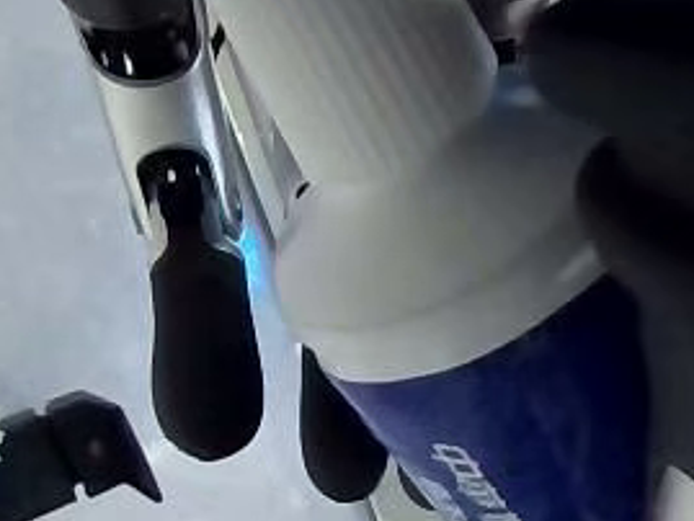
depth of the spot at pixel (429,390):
7 centimetres
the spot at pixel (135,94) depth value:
14 centimetres
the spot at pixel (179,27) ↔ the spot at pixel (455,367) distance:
8 centimetres
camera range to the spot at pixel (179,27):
13 centimetres
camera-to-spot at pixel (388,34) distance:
7 centimetres
